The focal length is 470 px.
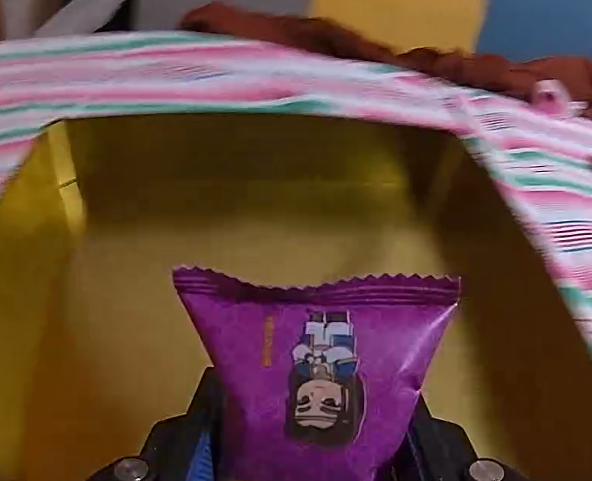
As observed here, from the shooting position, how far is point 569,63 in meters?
0.667

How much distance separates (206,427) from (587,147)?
52.5 cm

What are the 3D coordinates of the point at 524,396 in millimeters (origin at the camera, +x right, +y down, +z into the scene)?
(118, 80, 213)

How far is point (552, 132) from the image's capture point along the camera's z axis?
0.458m

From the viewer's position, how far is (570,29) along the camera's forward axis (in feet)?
3.108

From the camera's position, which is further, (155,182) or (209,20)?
(209,20)

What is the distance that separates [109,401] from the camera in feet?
0.630

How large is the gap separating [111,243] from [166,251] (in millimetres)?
34

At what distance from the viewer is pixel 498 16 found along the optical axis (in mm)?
924

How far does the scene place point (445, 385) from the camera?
0.216 metres

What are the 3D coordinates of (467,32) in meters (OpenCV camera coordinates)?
(0.387, -0.476, 0.944)

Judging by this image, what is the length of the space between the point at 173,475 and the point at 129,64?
0.443 metres

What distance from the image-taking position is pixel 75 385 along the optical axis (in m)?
0.194

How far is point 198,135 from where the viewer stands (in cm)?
28.7

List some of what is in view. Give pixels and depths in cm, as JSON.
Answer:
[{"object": "purple snack packet", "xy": [319, 373], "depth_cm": 9.0}, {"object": "open gold box", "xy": [19, 335], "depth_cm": 20.5}]

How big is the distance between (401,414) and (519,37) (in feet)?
3.708

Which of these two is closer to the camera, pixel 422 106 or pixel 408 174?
pixel 408 174

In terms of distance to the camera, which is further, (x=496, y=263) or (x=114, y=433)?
(x=496, y=263)
